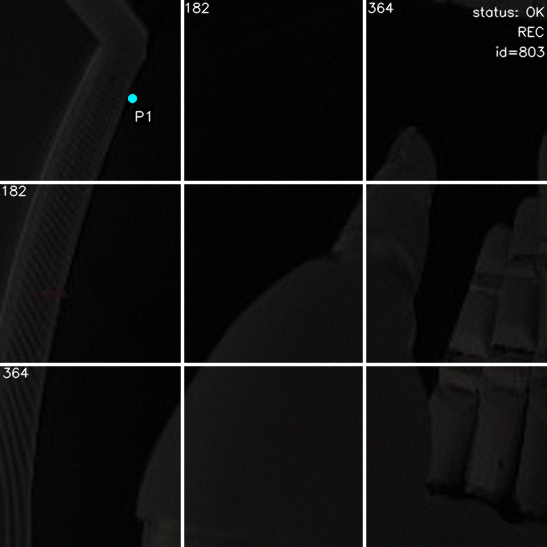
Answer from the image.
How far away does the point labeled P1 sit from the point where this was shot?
146.5 cm
